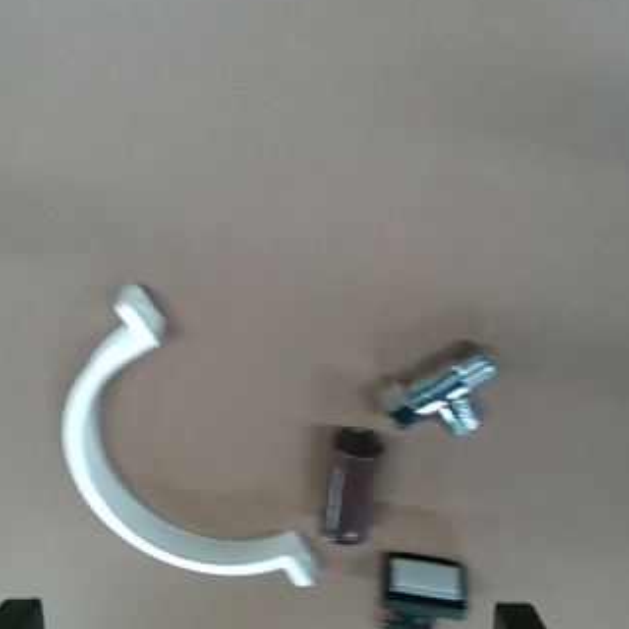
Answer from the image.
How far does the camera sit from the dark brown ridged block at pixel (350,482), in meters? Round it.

0.41 m

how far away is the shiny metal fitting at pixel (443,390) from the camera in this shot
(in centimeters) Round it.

39 cm

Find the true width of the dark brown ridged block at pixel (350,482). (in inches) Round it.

1 in

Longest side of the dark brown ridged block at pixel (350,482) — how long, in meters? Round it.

0.06 m

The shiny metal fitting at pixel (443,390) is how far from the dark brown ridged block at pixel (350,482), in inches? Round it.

3 in

